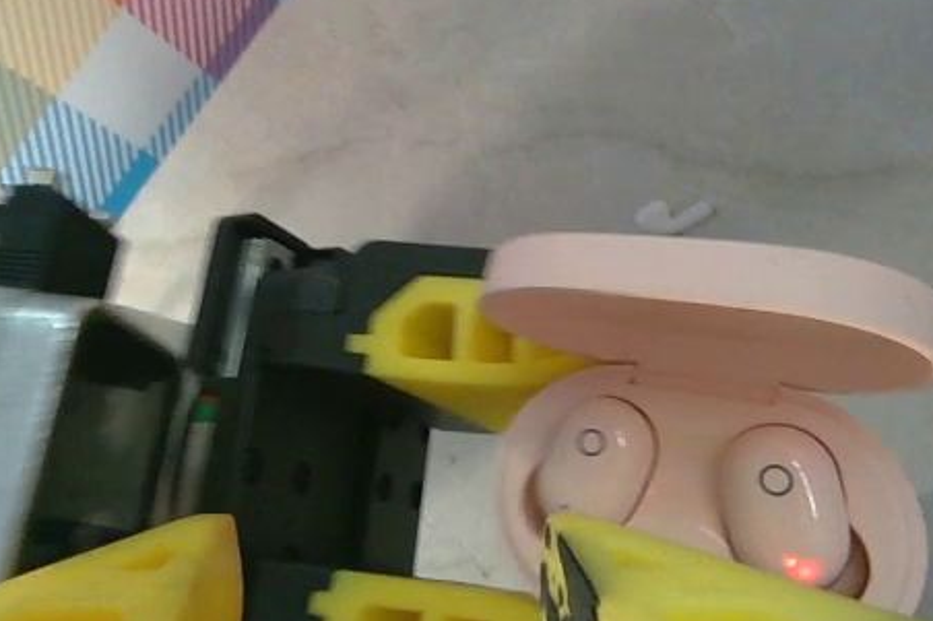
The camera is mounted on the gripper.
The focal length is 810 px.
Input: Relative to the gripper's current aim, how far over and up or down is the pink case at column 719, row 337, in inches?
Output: Right 1.7 inches and up 0.7 inches.
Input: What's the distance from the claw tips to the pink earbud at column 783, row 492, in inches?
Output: Around 2.1 inches.
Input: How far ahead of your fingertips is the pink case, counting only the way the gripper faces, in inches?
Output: Around 0.8 inches.
